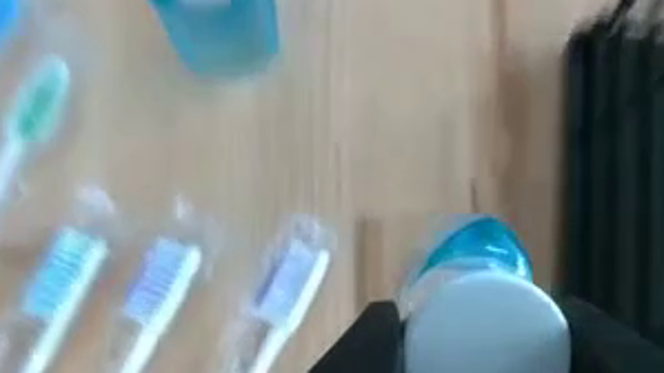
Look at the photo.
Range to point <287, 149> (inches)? 10.7 inches.
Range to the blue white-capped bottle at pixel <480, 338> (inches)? 3.7 inches.
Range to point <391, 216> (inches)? 10.5 inches.
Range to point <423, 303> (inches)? 3.7 inches.
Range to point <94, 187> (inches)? 10.5 inches.
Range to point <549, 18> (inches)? 11.0 inches.
